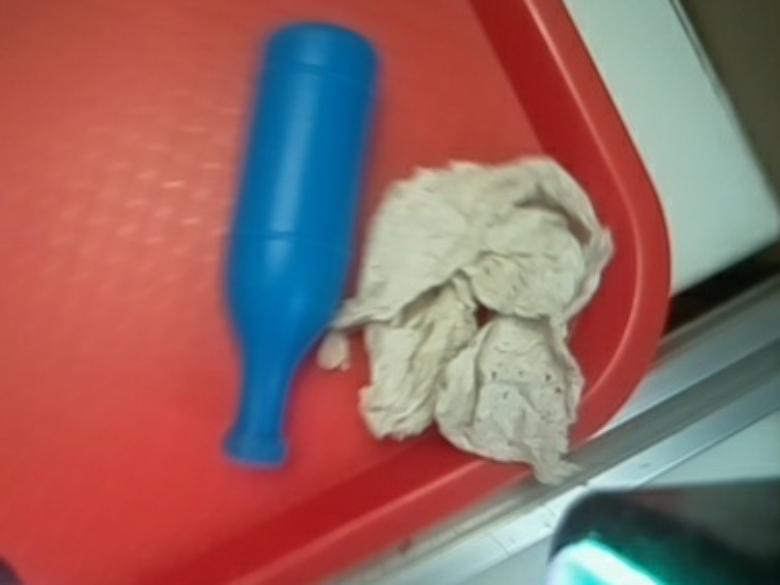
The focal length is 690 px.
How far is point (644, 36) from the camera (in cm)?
19.2
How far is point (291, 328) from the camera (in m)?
0.168
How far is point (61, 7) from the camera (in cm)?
19.1
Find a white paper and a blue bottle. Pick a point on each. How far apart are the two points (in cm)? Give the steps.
White paper: at (480, 312), depth ≈ 17.2 cm
Blue bottle: at (289, 223), depth ≈ 16.4 cm
Offset in the image plane ≈ 5.2 cm
Depth offset = 17.2 - 16.4 = 0.8 cm
Distance = sqrt(offset in the image plane^2 + depth offset^2) = sqrt(5.2^2 + 0.8^2) = 5.3 cm
